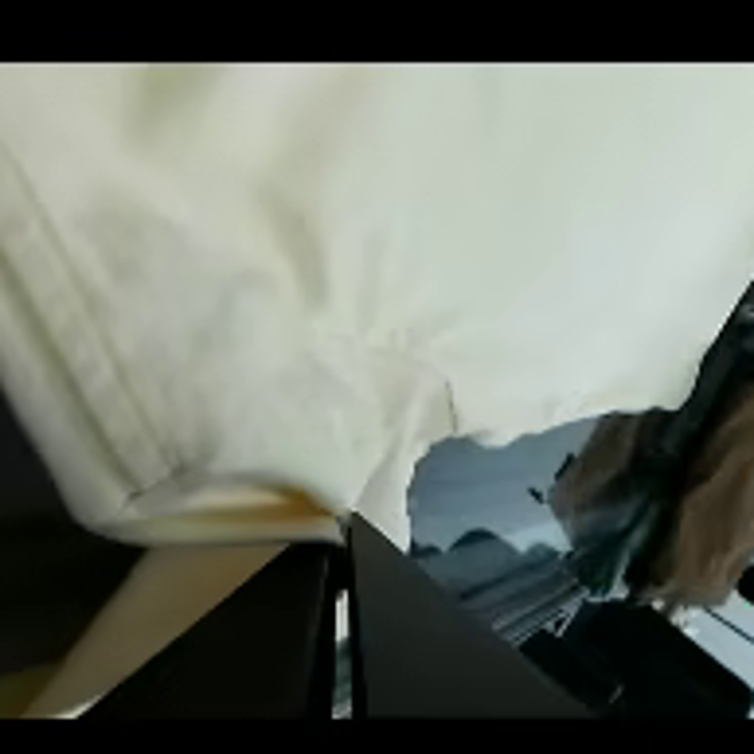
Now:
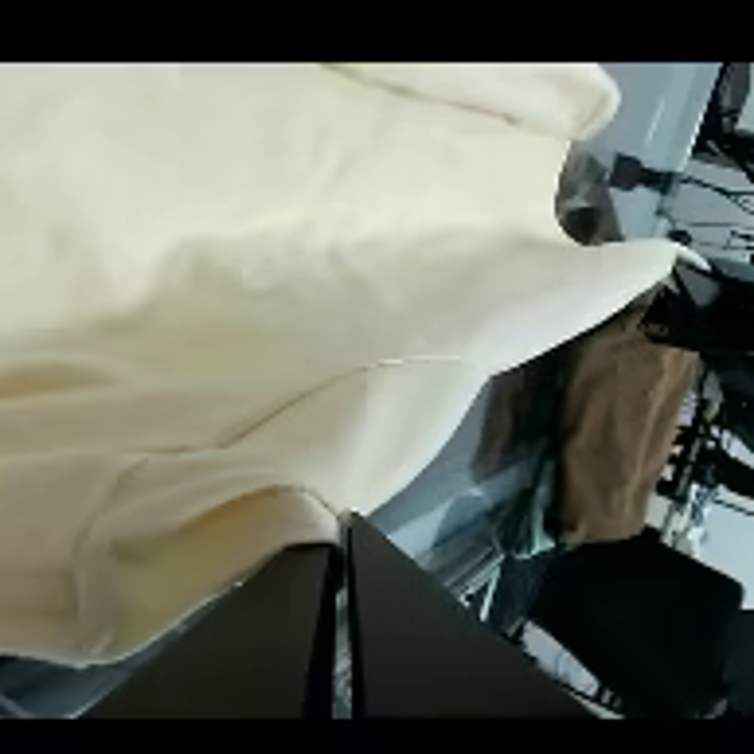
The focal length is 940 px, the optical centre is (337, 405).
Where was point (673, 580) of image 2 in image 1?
[681, 670]
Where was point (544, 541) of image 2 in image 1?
[620, 589]
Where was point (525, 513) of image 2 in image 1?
[612, 554]
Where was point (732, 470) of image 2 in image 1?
[751, 577]
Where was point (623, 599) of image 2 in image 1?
[623, 676]
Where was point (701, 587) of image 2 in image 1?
[708, 686]
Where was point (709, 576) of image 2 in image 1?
[719, 676]
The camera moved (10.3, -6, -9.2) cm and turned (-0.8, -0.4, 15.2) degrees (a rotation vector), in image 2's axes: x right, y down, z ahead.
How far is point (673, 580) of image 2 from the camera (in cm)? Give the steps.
In image 1: (681, 670)
Lens distortion: small
Corrected for the turn = (681, 670) rotated by (0.8, 0.4, -15.2) degrees = (743, 557)
Shift in x = 743 - 673 = 70 px
Pixels from centre = 743 - 337 = 406 px
Depth = (focal length · move right - pixels from centre · move ahead) / shift = (940 · 10.3 - 406 · (-9.2)) / 70 = (9682 - (-3735.2)) / 70 = 13417.2 / 70 = 191.7 cm
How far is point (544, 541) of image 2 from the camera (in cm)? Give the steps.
In image 1: (620, 589)
Lens distortion: small
Corrected for the turn = (620, 589) rotated by (0.8, 0.4, -15.2) degrees = (663, 495)
Shift in x = 663 - 544 = 119 px
Pixels from centre = 663 - 337 = 326 px
Depth = (focal length · move right - pixels from centre · move ahead) / shift = (940 · 10.3 - 326 · (-9.2)) / 119 = (9682 - (-2999.2)) / 119 = 12681.2 / 119 = 106.6 cm
